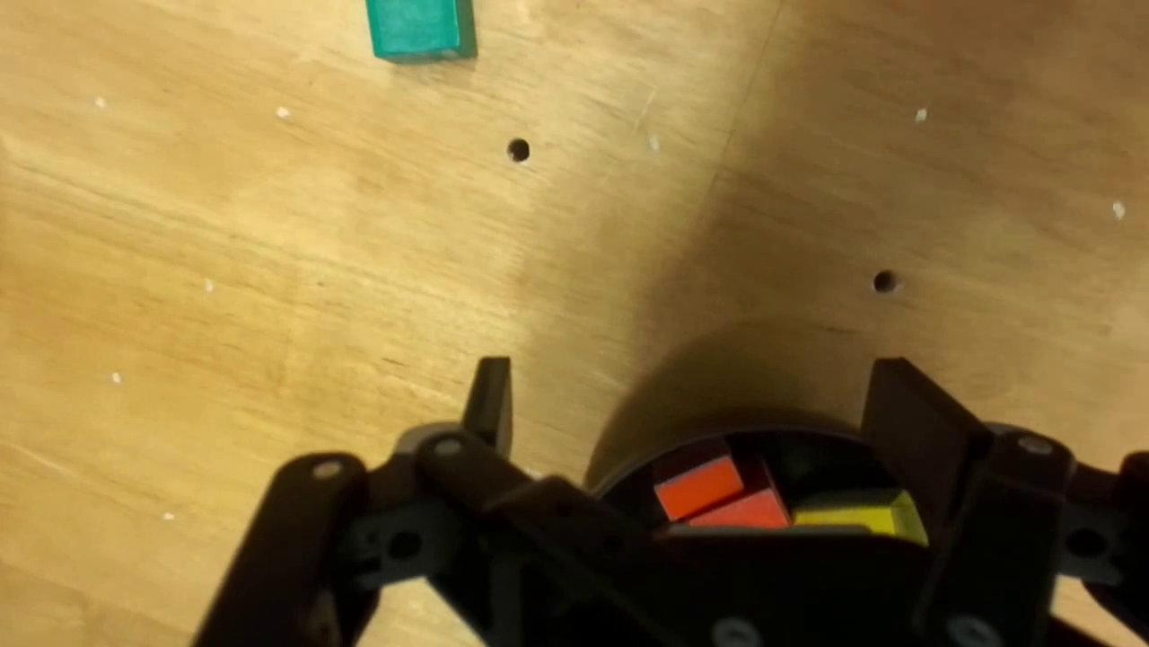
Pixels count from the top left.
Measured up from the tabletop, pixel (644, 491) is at 2 cm.
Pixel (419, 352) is 0 cm above the tabletop.
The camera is 28 cm above the tabletop.
